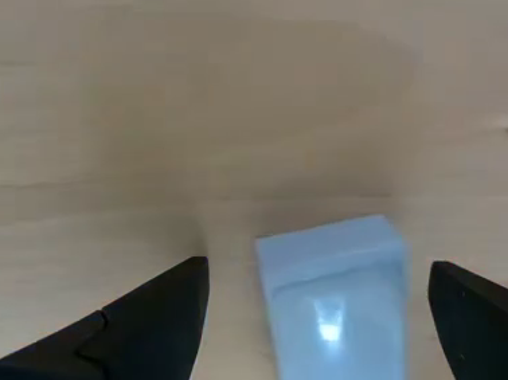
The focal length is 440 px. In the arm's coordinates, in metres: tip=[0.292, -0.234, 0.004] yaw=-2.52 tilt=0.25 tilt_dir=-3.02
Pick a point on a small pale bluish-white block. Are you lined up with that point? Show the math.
Small pale bluish-white block: pixel (333, 318)
Spot straight below the gripper: (317, 277)
Gap right in the image ≈ 0.002 m
Gap up in the image ≈ -0.006 m
Image right, in the arm's axes = (cos(yaw), sin(yaw)) = (cos(-2.52), sin(-2.52)) = (-0.813, -0.582)
Image up, in the arm's axes = (-sin(yaw), cos(yaw)) = (0.582, -0.813)
Move = gap right × image right + gap up × image up = 0.002 × (-0.813, -0.582) + (-0.006) × (0.582, -0.813) = (-0.005, 0.004) m
Target = tip + move = (0.292, -0.234) + (-0.005, 0.004) = (0.287, -0.230) m
Length of the move = √((-0.005)² + 0.004²) = 0.006 m
Lined up (within 0.02 m)? 0.006 < 0.02, so yes
